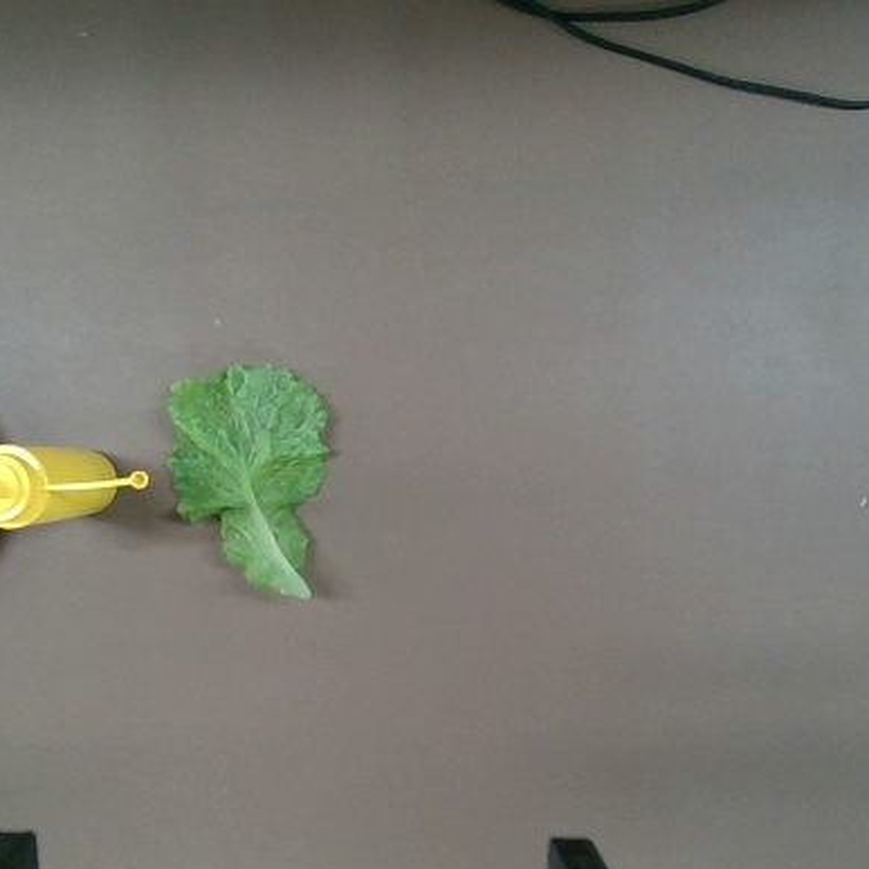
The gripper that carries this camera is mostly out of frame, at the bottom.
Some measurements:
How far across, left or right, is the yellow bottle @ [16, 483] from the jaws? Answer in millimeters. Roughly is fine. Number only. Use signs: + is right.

-174

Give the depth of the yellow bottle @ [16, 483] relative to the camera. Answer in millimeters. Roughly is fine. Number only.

478

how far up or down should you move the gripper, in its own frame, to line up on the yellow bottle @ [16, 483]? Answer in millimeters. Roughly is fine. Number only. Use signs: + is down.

-55

